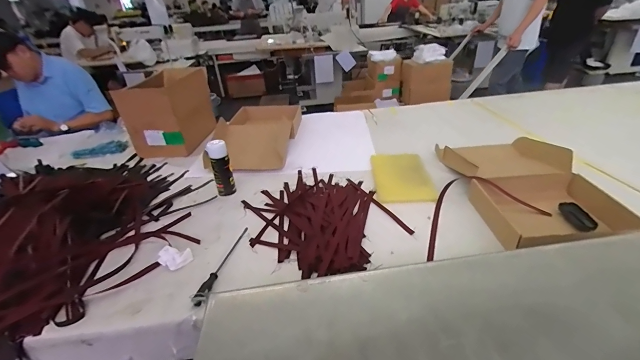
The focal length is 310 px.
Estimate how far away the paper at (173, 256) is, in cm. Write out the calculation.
Opposite edges: (157, 259), (193, 259)
Physical size: about 9.8 cm
Size in the image = 193 - 157 = 36 px
Depth = focal length * physical size / size in the image = 310 * 9.8 / 36 = 84.4 cm
